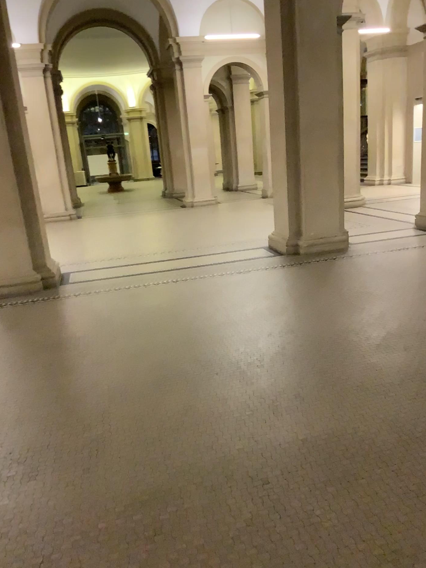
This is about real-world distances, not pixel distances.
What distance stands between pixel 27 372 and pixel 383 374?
269 cm

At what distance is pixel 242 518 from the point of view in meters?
2.15

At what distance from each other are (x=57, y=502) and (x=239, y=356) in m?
1.86

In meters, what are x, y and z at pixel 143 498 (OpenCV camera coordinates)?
(-0.33, 1.02, 2.33)

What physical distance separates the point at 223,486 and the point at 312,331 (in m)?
2.10

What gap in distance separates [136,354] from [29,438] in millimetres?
1291

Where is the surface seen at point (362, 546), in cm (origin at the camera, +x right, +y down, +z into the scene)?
(60, 105, 195)

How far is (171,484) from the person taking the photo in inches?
94.8

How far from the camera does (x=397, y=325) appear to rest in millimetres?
4185

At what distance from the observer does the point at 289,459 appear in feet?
8.31

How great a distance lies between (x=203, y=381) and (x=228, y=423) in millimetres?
597

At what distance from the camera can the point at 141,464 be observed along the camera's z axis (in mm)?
2593

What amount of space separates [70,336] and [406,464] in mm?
3220

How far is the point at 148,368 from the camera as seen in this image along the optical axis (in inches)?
149

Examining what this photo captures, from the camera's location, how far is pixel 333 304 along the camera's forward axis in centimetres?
484

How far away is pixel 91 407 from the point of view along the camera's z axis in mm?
3244

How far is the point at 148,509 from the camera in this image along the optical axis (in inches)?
88.6

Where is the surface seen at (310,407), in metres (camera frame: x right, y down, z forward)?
(0.60, 0.76, 3.02)
